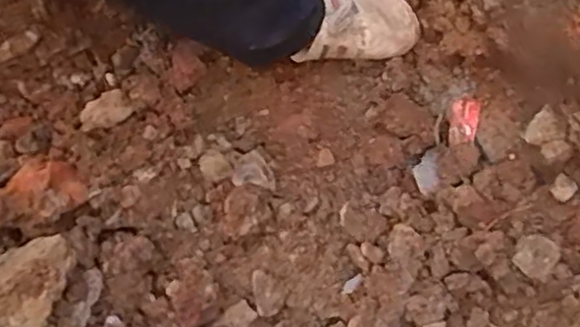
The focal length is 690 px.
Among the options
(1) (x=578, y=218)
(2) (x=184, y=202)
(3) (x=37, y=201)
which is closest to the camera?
(1) (x=578, y=218)

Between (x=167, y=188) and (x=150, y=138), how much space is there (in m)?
0.062

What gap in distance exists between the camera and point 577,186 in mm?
698

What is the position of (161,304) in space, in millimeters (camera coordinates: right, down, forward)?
(-140, 157, 821)

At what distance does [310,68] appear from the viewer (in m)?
0.940

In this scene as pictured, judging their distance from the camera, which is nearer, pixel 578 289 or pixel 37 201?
pixel 578 289

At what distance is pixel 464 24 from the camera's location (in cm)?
77.9

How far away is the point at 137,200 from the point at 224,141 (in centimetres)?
13.2

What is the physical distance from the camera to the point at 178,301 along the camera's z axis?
790 mm

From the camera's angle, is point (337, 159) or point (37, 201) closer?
point (37, 201)

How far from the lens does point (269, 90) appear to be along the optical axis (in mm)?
935

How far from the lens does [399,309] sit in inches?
29.59

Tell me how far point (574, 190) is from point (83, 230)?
1.745 ft

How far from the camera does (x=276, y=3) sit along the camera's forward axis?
84.6cm

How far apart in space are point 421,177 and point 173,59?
0.345 meters

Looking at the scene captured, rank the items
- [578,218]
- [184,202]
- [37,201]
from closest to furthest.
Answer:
[578,218]
[37,201]
[184,202]

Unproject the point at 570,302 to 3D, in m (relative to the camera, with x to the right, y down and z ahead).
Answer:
(0.296, 0.148, 0.709)

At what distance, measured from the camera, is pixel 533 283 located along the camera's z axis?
729 mm

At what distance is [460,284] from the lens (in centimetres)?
74.3

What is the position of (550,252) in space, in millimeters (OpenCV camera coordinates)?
(275, 95, 710)

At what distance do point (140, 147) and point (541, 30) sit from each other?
48.3 centimetres

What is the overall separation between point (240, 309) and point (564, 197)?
1.250 feet
